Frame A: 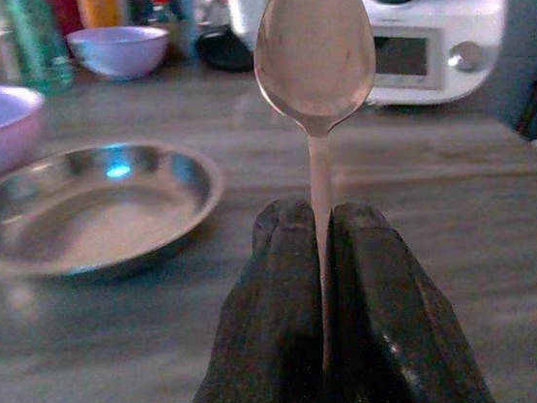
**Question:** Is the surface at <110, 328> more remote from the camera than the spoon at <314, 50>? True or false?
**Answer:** True

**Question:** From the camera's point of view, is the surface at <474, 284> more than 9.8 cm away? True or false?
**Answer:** True

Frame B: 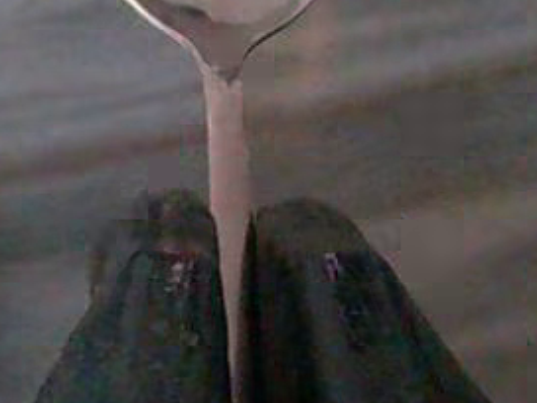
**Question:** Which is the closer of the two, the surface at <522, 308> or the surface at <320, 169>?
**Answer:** The surface at <522, 308>

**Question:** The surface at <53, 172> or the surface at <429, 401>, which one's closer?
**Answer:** The surface at <429, 401>

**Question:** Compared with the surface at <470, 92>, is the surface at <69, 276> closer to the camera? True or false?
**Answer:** True

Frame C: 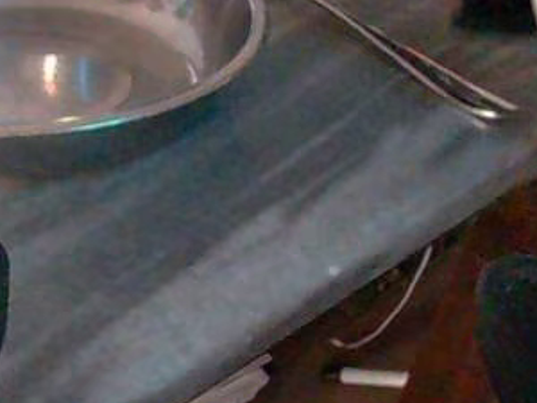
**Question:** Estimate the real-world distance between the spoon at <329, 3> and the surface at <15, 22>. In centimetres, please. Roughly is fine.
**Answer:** About 14 cm

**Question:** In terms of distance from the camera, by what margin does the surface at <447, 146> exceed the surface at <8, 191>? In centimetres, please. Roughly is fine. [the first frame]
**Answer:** About 14 cm

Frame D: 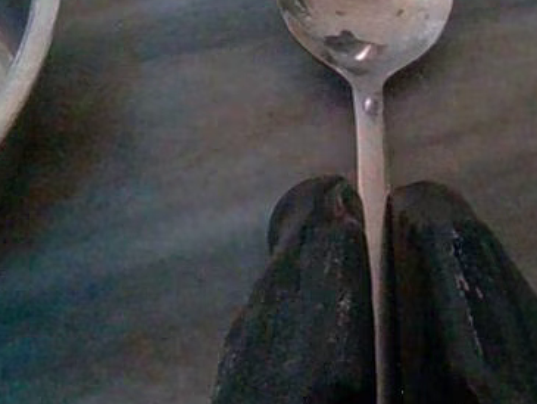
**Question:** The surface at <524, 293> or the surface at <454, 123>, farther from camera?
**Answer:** The surface at <454, 123>

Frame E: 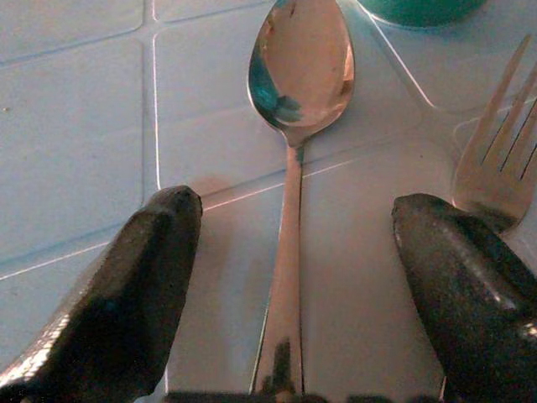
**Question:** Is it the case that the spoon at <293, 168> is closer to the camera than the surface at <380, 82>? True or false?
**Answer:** True

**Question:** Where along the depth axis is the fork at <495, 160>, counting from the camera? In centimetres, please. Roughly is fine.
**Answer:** About 11 cm

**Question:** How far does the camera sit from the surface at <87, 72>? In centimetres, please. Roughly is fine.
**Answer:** About 15 cm

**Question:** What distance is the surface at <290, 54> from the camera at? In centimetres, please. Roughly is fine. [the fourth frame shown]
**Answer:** About 13 cm

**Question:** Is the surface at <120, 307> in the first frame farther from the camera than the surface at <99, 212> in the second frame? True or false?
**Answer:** True

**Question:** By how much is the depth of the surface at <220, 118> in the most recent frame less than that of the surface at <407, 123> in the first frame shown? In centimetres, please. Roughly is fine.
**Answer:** 34 cm

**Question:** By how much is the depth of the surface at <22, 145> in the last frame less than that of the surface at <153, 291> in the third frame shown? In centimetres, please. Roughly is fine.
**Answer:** 6 cm

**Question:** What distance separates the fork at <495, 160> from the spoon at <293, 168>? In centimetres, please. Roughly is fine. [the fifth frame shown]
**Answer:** About 7 cm

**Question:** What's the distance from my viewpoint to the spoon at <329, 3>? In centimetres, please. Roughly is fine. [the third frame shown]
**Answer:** About 32 cm

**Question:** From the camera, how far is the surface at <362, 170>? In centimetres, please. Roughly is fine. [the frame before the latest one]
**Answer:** About 11 cm

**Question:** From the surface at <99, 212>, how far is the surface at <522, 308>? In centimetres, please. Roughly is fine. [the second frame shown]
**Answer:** About 8 cm

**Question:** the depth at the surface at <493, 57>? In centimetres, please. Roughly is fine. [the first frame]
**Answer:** About 47 cm

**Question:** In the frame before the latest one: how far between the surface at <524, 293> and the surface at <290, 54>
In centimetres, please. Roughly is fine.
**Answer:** About 8 cm

